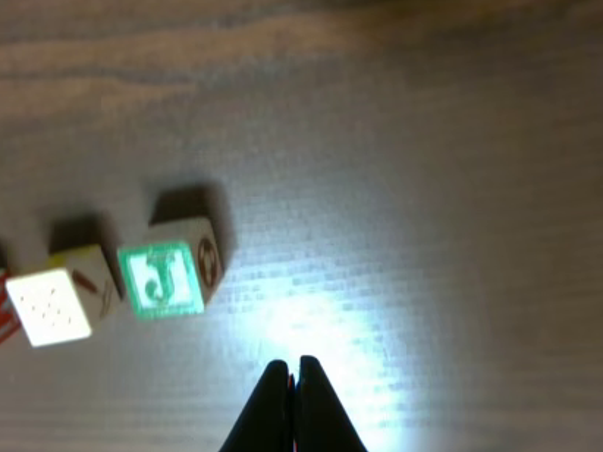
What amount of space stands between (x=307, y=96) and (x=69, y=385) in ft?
0.614

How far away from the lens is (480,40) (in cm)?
17.3

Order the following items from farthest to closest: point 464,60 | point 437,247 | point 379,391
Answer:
point 379,391
point 437,247
point 464,60

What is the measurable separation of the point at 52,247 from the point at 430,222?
0.169 m

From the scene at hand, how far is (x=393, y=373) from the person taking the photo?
0.217 m

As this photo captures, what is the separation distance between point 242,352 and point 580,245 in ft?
0.493

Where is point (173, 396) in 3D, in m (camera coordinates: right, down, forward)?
(-0.063, 0.085, 0.234)

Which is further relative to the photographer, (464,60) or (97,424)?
(97,424)

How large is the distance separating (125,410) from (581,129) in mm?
241

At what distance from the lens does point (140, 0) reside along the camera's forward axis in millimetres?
180

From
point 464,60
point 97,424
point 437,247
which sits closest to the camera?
point 464,60

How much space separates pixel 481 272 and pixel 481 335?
2.9 centimetres

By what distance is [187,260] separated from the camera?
179mm

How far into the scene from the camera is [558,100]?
176 millimetres

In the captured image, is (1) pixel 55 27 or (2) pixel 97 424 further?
(2) pixel 97 424

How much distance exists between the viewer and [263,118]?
0.619 feet

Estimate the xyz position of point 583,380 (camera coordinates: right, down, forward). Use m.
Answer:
(0.122, 0.067, 0.209)

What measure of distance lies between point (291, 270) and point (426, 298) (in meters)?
0.059

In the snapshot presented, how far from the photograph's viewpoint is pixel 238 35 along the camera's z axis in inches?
7.10

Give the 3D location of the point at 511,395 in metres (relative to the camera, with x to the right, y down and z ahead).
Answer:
(0.093, 0.075, 0.214)

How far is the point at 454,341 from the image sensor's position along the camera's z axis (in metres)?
0.209

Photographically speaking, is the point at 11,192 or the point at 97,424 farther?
the point at 97,424

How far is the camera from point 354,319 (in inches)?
8.32
